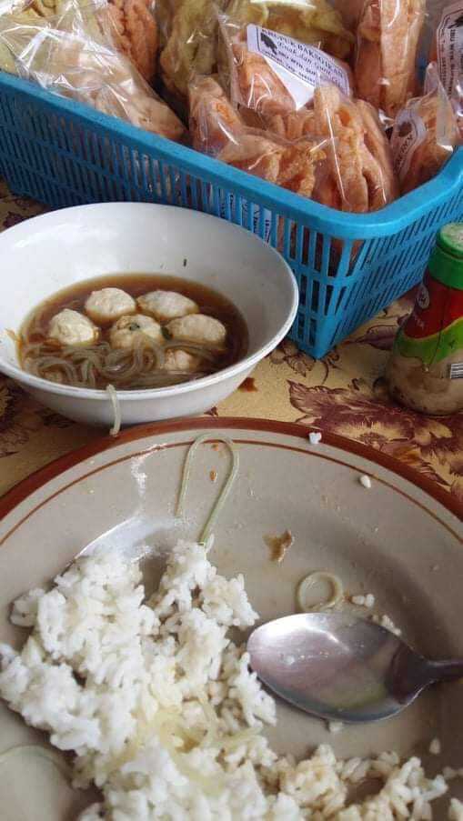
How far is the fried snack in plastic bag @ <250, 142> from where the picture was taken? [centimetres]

48.1

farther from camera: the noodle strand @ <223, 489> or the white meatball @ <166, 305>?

white meatball

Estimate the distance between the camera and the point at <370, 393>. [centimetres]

48.3

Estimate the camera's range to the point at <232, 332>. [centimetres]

46.4

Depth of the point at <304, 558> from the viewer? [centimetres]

40.1

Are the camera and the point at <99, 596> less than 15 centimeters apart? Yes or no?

No

